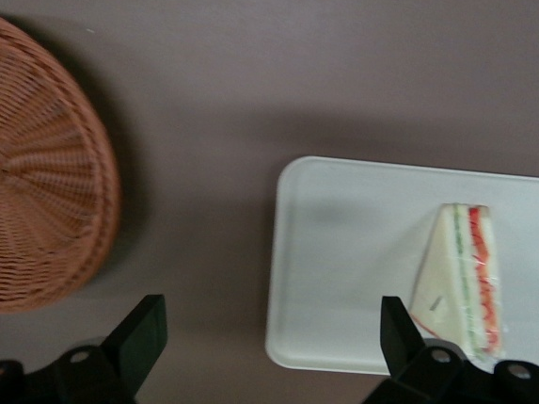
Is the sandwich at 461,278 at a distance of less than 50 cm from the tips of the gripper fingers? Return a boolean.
true

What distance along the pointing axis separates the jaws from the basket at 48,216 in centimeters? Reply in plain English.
The approach depth from the fingertips to the basket at 48,216 is about 20.9 cm.

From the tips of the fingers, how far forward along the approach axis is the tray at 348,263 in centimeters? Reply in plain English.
Along the tool axis, the tray at 348,263 sits beyond the tool tip by 23.1 cm.

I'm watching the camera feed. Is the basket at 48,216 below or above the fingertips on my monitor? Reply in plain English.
The basket at 48,216 appears above the fingertips in the image.

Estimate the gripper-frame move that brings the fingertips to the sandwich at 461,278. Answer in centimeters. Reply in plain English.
In the end effector's own frame, reaching the sandwich at 461,278 takes a move of 16.5 cm to the right, 6.9 cm down and 17.5 cm forward.

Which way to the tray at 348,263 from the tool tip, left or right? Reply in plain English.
To reach the tray at 348,263, the hand has to go right.

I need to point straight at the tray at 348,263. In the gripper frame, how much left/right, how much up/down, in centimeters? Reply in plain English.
In the end effector's frame, pointing the fingers straight at the tray at 348,263 calls for a shift of 6.3 cm to the right and 7.6 cm down.

